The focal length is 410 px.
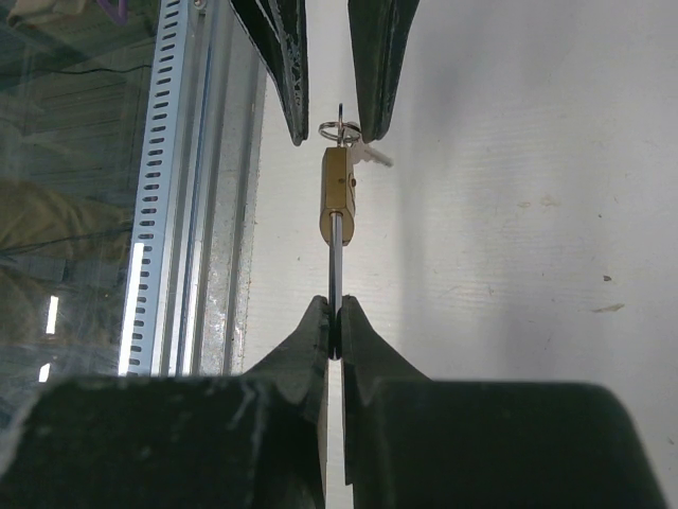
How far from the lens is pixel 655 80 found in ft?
0.748

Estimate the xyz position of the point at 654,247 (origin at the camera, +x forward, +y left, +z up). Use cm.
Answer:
(21.9, -16.8, 0.5)

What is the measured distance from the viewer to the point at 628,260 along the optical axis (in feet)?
0.729

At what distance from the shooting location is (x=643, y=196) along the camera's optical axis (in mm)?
223

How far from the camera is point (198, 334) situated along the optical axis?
326 millimetres

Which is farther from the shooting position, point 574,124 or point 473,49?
point 473,49

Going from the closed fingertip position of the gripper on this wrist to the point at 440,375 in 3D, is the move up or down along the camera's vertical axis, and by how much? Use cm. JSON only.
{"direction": "down", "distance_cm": 5.5}

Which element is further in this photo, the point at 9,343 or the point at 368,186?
the point at 9,343

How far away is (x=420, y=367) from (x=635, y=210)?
15.0 centimetres

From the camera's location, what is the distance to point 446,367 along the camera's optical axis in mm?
251

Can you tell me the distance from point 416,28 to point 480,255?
0.165 metres

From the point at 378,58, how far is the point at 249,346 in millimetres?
222

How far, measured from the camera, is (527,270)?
24.1 cm

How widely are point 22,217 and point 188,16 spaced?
272 mm

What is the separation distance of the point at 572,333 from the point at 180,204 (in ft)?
0.995

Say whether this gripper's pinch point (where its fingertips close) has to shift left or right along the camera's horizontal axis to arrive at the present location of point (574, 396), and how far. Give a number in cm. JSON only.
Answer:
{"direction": "right", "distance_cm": 2.1}

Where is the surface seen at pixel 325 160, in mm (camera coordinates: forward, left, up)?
(148, 5, 35)

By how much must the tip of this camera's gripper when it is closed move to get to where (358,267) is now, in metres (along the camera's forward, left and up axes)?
(0.130, -0.014, 0.011)

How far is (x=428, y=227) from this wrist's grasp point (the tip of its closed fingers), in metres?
0.134

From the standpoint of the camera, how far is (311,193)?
11.79 inches

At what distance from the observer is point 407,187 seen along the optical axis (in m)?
0.273

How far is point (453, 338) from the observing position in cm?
25.1

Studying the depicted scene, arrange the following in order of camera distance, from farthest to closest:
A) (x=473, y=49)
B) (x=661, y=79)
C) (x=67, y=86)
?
(x=67, y=86) → (x=473, y=49) → (x=661, y=79)

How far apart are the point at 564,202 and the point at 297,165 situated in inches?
7.08

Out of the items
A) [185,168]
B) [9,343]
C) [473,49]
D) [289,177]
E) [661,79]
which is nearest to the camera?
[661,79]

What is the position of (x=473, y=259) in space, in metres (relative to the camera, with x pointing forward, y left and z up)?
(0.253, -0.081, -0.001)
